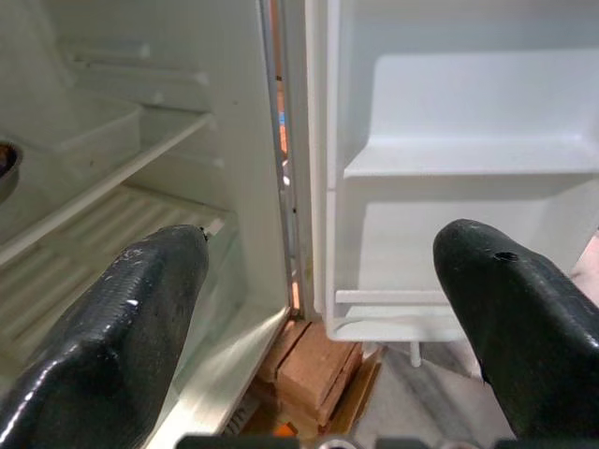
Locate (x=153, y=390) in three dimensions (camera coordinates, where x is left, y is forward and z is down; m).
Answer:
(0.029, 0.071, 0.032)

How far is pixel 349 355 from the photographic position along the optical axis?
0.823 meters

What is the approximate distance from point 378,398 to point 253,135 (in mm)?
688

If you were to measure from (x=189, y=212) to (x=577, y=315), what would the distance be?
0.606 metres

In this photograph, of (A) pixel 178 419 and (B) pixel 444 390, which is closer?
(A) pixel 178 419

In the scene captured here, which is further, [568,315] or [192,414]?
[192,414]

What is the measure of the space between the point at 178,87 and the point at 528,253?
54.6 centimetres

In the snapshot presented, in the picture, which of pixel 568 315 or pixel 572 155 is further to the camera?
pixel 572 155

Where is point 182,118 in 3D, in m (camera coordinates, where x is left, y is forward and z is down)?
(0.179, 0.556, -0.154)

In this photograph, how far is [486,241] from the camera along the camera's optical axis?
84 millimetres

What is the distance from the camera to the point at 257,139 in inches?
21.52

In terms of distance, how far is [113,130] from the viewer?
0.415 meters

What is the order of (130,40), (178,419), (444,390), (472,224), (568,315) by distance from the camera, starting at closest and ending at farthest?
(568,315)
(472,224)
(130,40)
(178,419)
(444,390)

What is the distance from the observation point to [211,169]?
60.9 centimetres

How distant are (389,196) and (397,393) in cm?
55.7

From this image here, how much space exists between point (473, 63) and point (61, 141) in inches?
18.05

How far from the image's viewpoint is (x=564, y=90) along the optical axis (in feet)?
1.484

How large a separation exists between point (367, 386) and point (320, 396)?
188 millimetres

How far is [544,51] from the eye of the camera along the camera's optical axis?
16.85 inches

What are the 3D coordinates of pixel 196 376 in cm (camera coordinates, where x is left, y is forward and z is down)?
(18.9, 65.8, 26.9)

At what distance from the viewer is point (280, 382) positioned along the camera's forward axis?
0.747 metres

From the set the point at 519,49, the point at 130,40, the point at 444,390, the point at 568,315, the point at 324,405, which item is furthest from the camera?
the point at 444,390

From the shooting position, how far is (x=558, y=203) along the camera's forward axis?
0.539m
